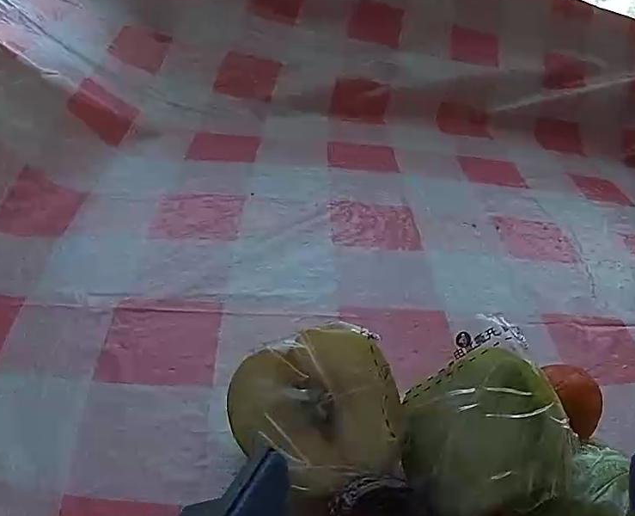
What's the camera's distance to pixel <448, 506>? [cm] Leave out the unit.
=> 15.7
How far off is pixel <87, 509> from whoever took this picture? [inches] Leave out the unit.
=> 6.5
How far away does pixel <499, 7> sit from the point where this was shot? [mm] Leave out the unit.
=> 545
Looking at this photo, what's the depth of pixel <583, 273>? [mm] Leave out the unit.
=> 314
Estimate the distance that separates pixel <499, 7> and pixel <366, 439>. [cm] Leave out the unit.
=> 54.9
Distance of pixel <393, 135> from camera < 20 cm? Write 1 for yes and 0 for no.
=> 0
